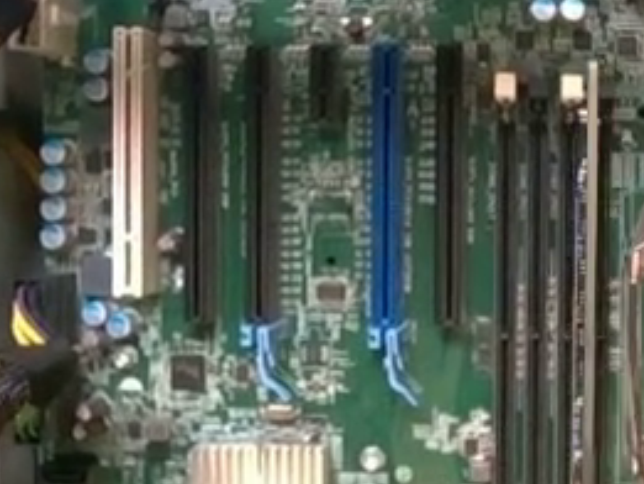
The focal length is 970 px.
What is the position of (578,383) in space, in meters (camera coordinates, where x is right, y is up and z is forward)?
(0.084, -0.047, 0.312)

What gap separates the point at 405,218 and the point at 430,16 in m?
0.07

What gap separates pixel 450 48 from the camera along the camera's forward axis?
30.9 cm

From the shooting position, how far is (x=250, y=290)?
328 millimetres

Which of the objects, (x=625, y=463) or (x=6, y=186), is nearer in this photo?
(x=625, y=463)

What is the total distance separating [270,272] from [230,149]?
43mm

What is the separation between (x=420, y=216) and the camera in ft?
1.05

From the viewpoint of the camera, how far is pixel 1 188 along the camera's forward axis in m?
0.33

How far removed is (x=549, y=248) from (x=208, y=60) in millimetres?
125

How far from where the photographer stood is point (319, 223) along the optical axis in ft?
1.08

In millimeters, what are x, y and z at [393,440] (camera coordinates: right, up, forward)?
(24, -66, 328)

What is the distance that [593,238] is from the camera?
0.30 metres

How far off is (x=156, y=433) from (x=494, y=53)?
16.8 centimetres

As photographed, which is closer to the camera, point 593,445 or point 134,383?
point 593,445

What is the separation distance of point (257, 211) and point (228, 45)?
0.06 m

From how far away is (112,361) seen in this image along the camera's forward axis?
34.4 cm

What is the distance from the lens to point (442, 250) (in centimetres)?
31.0

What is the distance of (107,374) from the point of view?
1.132ft

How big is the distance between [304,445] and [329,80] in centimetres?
12.0

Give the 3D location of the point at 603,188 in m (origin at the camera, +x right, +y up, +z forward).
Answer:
(0.092, 0.017, 0.308)
